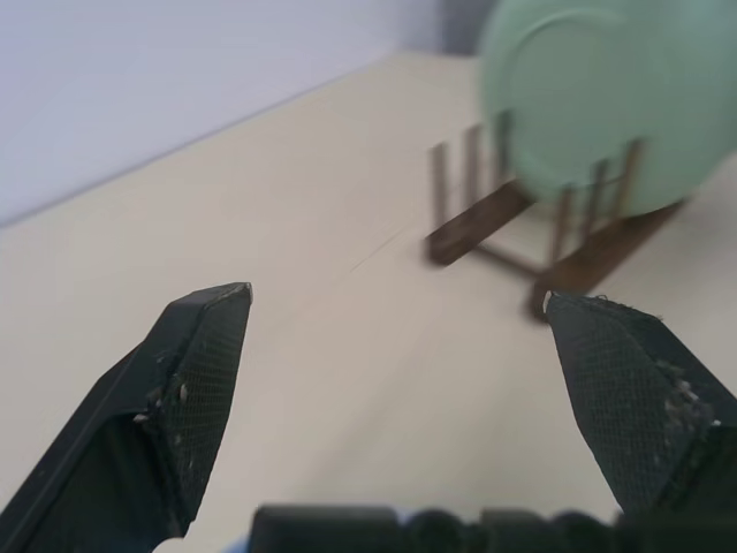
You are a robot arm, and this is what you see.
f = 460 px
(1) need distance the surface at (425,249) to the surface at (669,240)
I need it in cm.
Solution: Close to 18.0 cm.
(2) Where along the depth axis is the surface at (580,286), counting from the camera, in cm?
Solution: Roughly 28.5 cm from the viewpoint.
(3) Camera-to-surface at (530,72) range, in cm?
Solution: Roughly 29.6 cm from the viewpoint.
